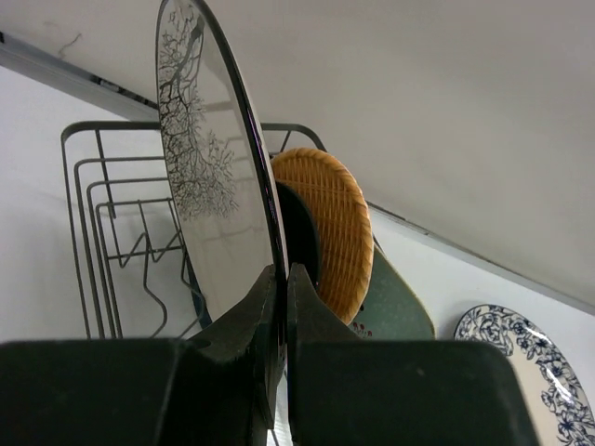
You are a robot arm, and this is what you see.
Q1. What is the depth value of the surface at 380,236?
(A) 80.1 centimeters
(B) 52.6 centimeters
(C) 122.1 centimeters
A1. B

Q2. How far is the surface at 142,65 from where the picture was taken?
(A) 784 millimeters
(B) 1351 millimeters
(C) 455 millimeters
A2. C

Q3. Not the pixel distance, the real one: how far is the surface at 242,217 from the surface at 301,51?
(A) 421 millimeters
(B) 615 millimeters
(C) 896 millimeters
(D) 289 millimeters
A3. D

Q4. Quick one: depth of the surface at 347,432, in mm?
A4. 29 millimeters.

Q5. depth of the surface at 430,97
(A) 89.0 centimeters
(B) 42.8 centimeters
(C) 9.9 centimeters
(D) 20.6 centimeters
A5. B

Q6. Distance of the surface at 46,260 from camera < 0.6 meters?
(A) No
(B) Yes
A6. B

